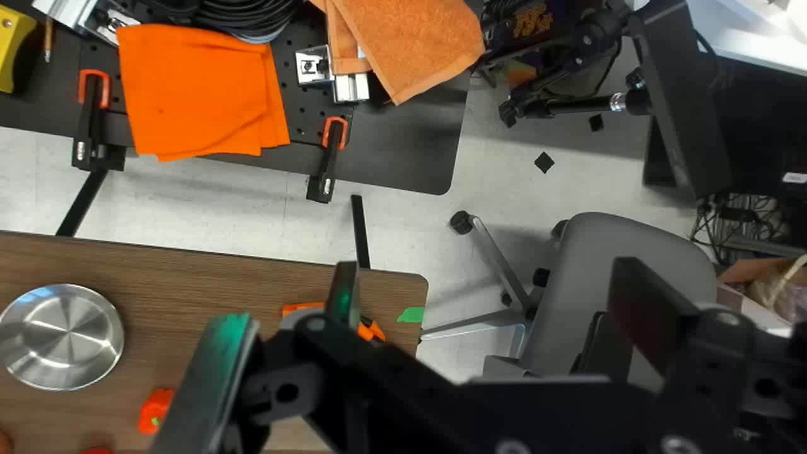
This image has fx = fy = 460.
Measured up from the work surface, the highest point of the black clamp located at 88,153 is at 5.5 centimeters.
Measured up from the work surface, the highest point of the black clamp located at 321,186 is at 4.4 centimeters.
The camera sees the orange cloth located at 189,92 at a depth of 53.7 centimeters.
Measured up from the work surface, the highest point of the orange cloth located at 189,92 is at 3.2 centimeters.
